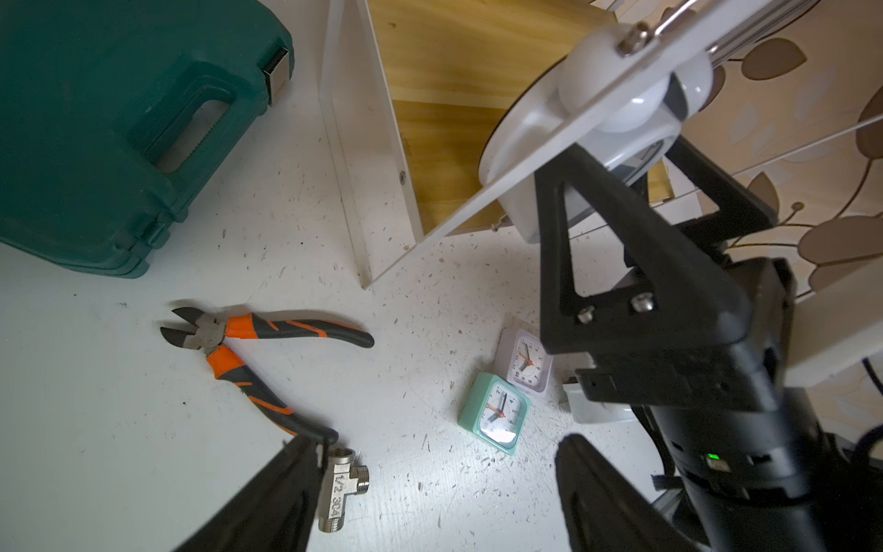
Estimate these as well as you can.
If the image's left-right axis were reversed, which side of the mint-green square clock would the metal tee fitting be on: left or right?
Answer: Right
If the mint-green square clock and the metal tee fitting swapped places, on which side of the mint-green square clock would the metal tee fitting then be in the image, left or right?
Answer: Right
